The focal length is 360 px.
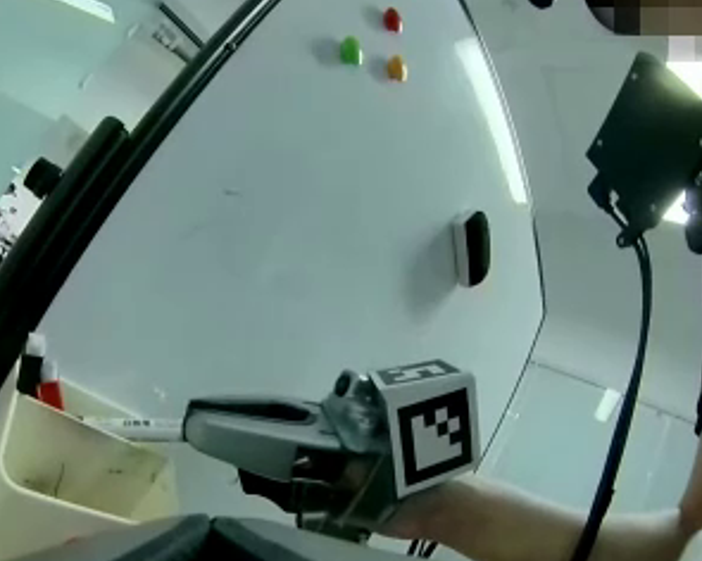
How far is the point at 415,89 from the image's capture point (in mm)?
449

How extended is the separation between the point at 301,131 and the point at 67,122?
1485 millimetres

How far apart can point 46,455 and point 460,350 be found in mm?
651

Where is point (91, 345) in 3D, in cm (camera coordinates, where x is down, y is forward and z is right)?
(4.2, 19.6, -17.2)

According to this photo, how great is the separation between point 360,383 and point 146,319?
0.544 feet

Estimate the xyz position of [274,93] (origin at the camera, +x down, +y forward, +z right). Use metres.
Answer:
(-0.159, 0.291, -0.054)

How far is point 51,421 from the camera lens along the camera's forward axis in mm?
137

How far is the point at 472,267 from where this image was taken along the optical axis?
1.880 feet

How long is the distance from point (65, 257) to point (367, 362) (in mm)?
356

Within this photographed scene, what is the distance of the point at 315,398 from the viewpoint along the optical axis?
0.384 m

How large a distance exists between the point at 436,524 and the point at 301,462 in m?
0.124

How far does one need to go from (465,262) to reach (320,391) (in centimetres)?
30.7

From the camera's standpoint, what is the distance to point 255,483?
22.4cm

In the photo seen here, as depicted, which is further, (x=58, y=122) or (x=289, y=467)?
(x=58, y=122)

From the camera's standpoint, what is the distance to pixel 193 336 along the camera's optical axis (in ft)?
0.851

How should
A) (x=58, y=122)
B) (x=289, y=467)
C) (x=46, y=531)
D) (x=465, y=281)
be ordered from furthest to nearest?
(x=58, y=122) → (x=465, y=281) → (x=289, y=467) → (x=46, y=531)

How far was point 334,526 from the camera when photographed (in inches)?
8.54

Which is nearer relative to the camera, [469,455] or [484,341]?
[469,455]

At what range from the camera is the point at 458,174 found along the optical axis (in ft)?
1.822

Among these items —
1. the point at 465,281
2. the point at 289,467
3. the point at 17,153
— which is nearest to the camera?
the point at 289,467

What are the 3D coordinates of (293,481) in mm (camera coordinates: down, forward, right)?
(127, 206, -29)

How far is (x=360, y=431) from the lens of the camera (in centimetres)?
22.6

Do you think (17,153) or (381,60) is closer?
(381,60)
